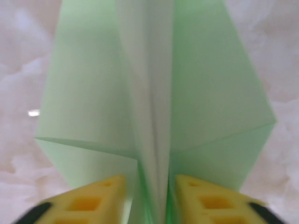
Q: how far forward must the claw go to be level with the pale mint-green paper plane located at (154,93)
I need it in centimeters. Number only.
A: 1.9
Q: What left/right and up/down correction puts the pale mint-green paper plane located at (154,93) dead ahead of the jaws, in centimeters?
A: right 0.2 and up 4.1
